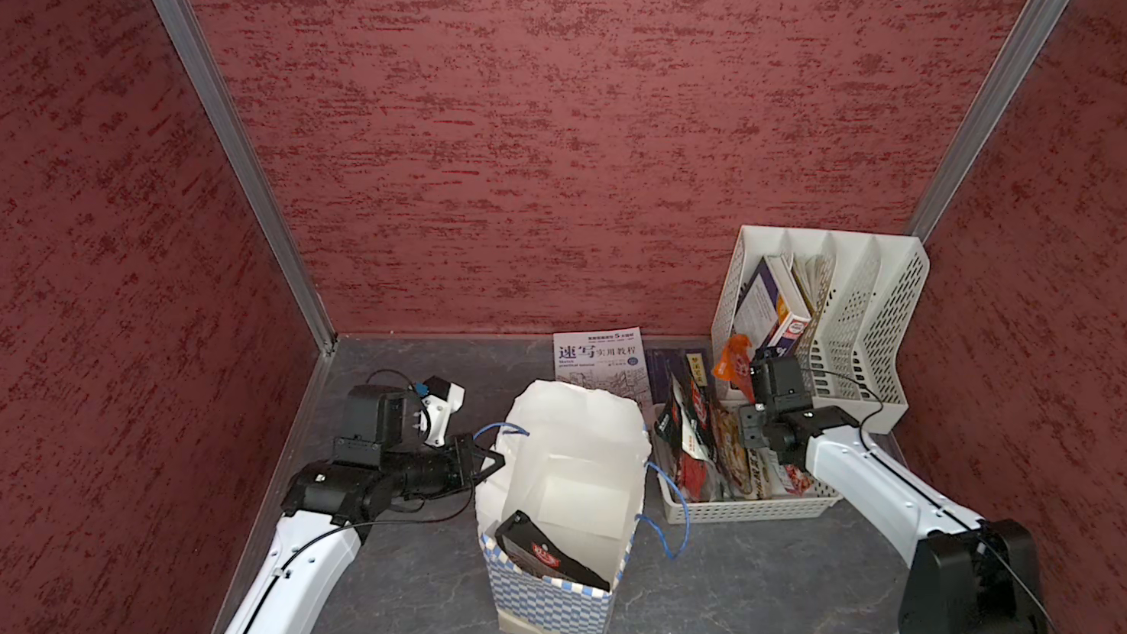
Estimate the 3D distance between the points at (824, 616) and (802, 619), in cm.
3.5
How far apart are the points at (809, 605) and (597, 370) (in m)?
0.578
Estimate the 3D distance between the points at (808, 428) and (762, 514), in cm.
35.0
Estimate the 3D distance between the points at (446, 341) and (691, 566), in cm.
69.6
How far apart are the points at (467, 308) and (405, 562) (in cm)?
55.4
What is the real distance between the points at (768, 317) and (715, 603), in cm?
50.1
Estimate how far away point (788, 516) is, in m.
0.943
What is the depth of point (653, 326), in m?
1.252
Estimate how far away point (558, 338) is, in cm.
124.0
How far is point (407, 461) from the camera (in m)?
0.625
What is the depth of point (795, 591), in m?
0.887
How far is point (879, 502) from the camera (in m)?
0.539
